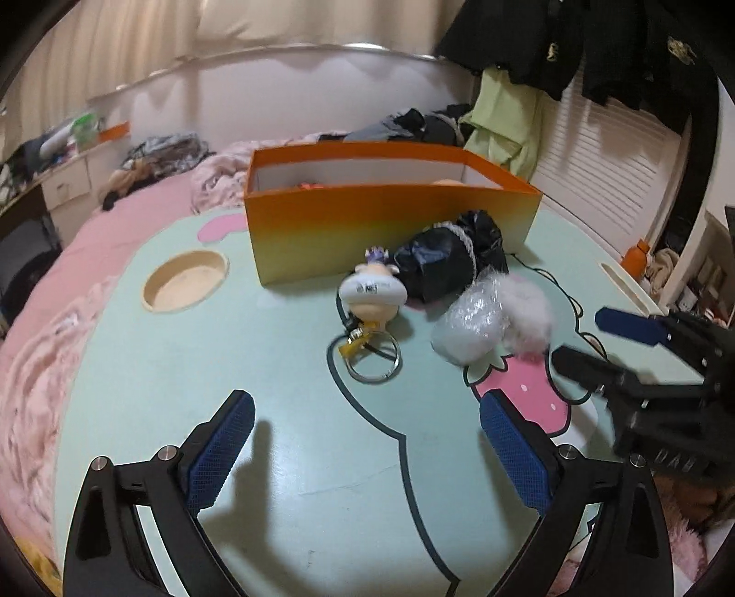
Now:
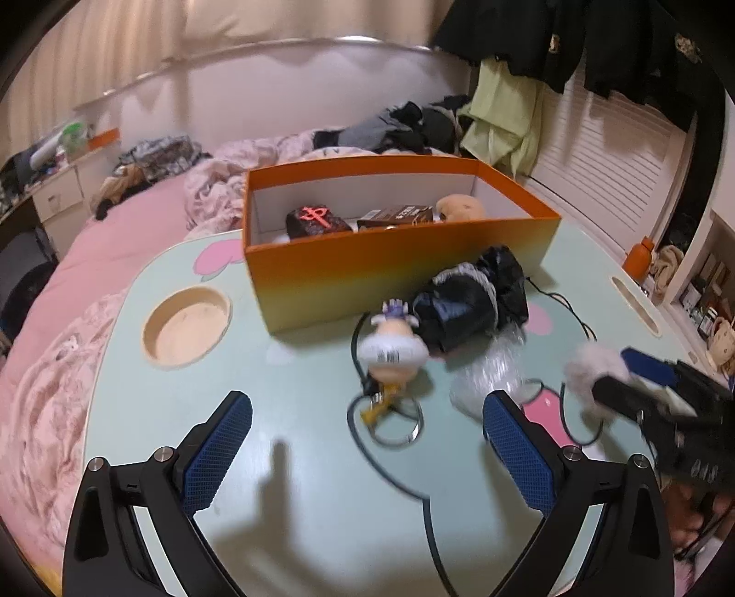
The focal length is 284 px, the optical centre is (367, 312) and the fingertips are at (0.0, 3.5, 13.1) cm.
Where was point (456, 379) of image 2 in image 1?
[435, 326]
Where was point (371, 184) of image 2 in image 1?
[367, 167]
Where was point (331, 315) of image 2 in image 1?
[320, 270]
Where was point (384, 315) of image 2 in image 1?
[367, 261]
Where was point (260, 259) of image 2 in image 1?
[258, 206]
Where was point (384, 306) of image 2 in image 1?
[366, 252]
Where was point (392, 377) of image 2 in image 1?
[371, 311]
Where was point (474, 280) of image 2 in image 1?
[451, 231]
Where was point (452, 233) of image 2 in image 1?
[433, 194]
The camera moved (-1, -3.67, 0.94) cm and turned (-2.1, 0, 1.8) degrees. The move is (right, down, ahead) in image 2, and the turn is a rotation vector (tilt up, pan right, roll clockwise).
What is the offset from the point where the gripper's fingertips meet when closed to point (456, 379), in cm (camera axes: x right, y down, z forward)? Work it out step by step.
Same point in image 1: (435, 326)
Lens distortion: small
With the camera's turn undone = (435, 326) rotated by (2.1, 0, -1.8) degrees = (435, 313)
Parallax in y = 313 - 379 = -66 px
Pixels from centre = 313 - 312 = 1 px
Depth = (focal length * move down - pixels from centre * move ahead) / parallax = (284 * (-3.67) - 1 * 0.94) / (-66) = (-1042.28 - 0.94) / (-66) = -1043.22 / (-66) = 15.8 cm
Right of the camera: about 5.2 cm
Down from the camera: about 3.9 cm
From the fingertips = (right, down, depth) - fingertips = (5.2, 3.9, 15.8) - (0.0, 3.5, 13.1) = (5.2, 0.4, 2.7) cm
Would the fingertips close on that exact spot? no
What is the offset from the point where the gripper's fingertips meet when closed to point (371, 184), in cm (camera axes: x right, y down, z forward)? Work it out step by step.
Same point in image 1: (367, 167)
Lens distortion: too large to triangulate
Estimated depth: about 24.7 cm
Right of the camera: about 0.4 cm
Down from the camera: about -12.0 cm
From the fingertips = (right, down, depth) - fingertips = (0.4, -12.0, 24.7) - (0.0, 3.5, 13.1) = (0.4, -15.5, 11.6) cm
Would the fingertips close on that exact spot? no
